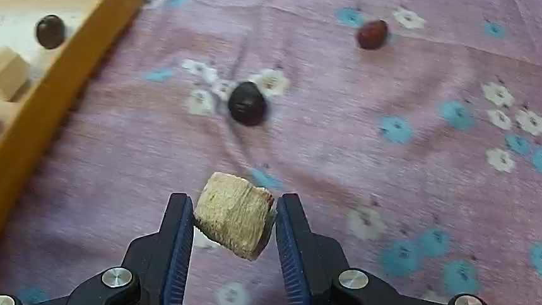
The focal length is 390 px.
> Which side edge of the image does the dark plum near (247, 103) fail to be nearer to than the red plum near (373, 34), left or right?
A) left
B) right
B) right
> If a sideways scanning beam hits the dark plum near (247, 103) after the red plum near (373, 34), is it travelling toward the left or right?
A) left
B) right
A) left
